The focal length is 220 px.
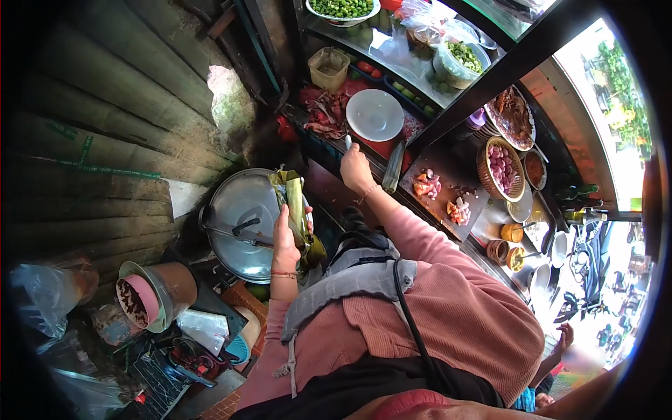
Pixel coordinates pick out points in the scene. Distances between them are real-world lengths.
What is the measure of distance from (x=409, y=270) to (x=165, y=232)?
2.396ft

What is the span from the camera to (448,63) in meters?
0.298

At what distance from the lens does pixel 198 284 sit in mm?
589

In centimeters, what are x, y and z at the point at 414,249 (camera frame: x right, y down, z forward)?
(15.0, 7.5, 36.3)

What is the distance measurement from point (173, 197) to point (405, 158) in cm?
67.8

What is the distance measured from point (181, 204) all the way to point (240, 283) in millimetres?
614

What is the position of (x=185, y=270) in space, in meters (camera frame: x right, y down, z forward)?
(-0.479, 0.203, 0.560)

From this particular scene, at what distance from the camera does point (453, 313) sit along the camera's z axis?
17.0 cm

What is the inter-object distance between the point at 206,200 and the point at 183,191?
0.143 m

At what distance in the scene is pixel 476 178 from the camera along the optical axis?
0.525 m

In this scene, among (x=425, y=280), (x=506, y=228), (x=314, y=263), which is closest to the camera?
(x=425, y=280)

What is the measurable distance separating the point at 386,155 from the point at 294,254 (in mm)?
358

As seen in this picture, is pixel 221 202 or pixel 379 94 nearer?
pixel 379 94

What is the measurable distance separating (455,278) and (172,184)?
64.7 cm

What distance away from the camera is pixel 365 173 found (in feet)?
1.500

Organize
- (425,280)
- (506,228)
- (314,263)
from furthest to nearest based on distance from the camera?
(506,228), (314,263), (425,280)

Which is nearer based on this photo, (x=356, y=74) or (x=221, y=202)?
(x=356, y=74)

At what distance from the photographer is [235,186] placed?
640 mm

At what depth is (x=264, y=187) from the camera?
63.0 centimetres

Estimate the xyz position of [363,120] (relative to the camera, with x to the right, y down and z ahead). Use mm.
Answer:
(86, -239, 545)

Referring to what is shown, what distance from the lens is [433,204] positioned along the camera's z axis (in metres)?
0.524

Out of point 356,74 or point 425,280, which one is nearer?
point 425,280

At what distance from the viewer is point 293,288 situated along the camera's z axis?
0.409 meters
